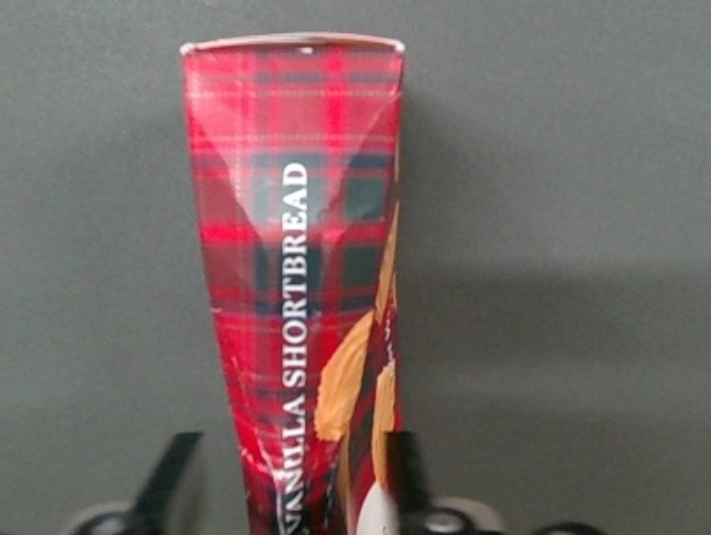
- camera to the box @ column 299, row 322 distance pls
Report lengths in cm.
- 11.6cm.
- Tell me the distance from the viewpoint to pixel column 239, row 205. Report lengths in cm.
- 11.4cm.
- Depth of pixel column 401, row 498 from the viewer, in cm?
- 12.9cm.
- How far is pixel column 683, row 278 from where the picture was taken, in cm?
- 23.6cm.
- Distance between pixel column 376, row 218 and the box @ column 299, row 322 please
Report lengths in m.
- 0.022m.
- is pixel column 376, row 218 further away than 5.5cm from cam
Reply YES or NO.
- YES.
